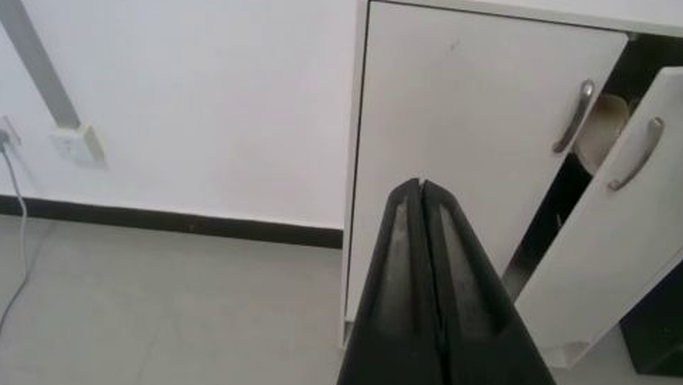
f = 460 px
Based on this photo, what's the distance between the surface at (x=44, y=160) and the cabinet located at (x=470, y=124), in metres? Around 0.80 m.
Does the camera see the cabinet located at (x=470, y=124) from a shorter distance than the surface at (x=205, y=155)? Yes.
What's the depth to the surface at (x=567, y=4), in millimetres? Approximately 347 mm.
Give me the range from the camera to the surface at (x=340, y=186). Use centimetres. 84 cm from the camera.
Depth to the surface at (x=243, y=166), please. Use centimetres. I'd estimate 83 cm.
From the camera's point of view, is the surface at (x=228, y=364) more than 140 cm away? No.
